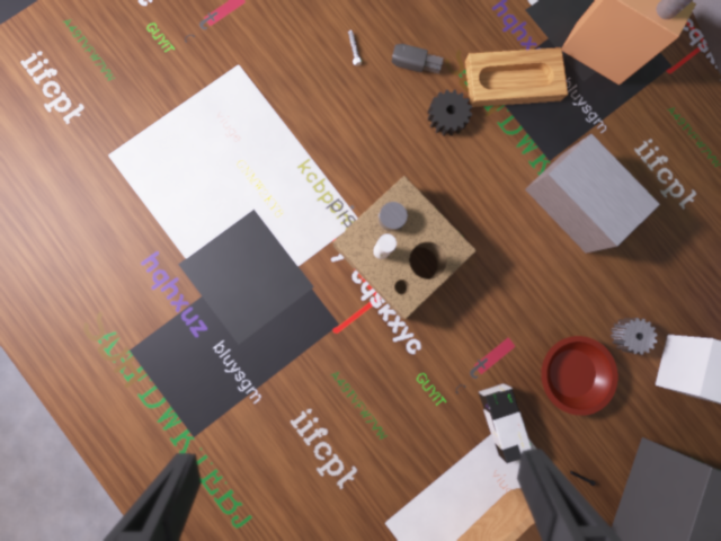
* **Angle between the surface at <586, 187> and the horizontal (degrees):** 0
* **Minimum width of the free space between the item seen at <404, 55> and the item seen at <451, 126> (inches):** 0.8
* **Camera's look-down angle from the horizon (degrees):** 85
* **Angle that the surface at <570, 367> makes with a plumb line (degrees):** 90
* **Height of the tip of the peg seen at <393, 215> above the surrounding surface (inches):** 0.5
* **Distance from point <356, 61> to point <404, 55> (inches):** 1.7
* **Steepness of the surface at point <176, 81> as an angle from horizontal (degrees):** 0
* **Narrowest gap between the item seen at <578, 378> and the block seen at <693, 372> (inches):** 1.7
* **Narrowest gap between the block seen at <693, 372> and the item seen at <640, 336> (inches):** 0.8
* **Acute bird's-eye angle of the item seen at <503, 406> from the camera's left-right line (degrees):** 73
